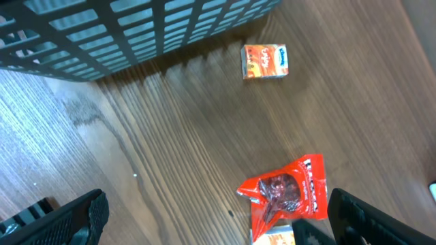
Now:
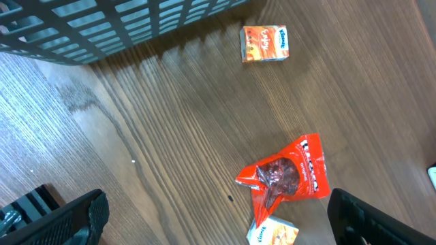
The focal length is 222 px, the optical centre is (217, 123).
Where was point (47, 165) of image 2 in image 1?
[50, 178]
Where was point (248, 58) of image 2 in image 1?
[249, 75]
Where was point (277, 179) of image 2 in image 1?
[278, 194]
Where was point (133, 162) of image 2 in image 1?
[135, 176]
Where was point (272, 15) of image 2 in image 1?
[272, 35]
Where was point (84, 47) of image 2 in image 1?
[92, 66]
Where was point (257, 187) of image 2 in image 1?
[258, 200]
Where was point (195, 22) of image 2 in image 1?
[198, 42]
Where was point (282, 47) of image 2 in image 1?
[282, 65]
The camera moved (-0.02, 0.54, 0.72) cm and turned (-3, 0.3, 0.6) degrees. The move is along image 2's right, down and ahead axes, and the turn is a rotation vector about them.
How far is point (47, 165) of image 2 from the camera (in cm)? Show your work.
Same point in image 1: (50, 178)
Lens distortion: small
Corrected for the turn = (50, 178) rotated by (3, -0.3, -0.6) degrees = (51, 168)
Parallax in x = 51 - 47 = 4 px, too small to triangulate
Estimated depth ≈ 31.3 cm
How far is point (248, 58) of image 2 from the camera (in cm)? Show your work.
Same point in image 1: (249, 75)
Lens distortion: small
Corrected for the turn = (249, 75) rotated by (3, -0.3, -0.6) degrees = (248, 62)
Parallax in y = 62 - 58 = 4 px, too small to triangulate
Estimated depth ≈ 34.6 cm
